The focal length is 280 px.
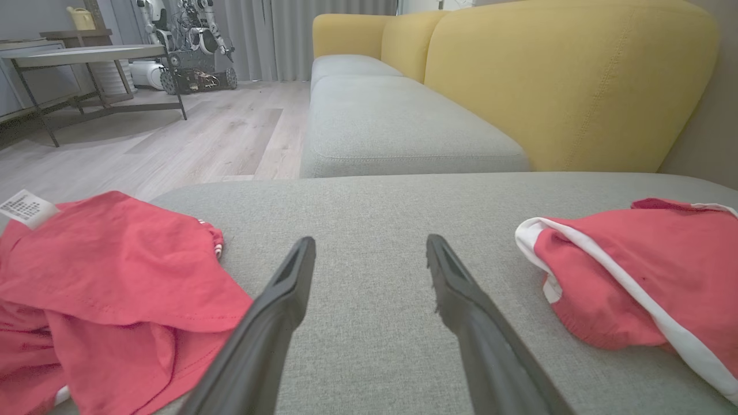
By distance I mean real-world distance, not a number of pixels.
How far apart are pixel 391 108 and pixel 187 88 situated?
274.3 cm

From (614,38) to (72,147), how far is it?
235.7cm

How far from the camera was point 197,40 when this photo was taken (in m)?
2.683

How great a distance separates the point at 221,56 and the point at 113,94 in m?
1.041

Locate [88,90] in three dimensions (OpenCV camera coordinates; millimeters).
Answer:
(-2164, -999, 2048)

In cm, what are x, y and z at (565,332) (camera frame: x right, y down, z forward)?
(15.6, 9.0, 21.9)

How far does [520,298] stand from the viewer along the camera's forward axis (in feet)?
0.799

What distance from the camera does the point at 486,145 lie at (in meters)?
0.681

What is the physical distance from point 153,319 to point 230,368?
0.184 metres

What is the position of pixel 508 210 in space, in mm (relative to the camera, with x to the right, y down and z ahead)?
(178, -12, 357)

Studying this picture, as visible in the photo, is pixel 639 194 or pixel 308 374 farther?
pixel 639 194

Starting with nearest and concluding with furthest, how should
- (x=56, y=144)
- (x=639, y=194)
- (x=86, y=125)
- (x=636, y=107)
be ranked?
(x=639, y=194)
(x=636, y=107)
(x=56, y=144)
(x=86, y=125)

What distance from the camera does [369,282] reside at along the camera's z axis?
255 mm

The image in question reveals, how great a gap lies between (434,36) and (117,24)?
3463mm

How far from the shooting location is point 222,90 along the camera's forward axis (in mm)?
2796

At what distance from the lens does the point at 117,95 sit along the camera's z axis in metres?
2.408

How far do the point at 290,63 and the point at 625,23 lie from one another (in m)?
3.477

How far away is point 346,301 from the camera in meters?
0.239

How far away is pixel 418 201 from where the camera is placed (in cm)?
37.8

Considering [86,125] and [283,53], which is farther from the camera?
[283,53]

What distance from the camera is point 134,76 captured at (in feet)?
8.855

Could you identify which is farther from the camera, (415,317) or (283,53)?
(283,53)

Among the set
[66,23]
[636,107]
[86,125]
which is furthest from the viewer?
[66,23]
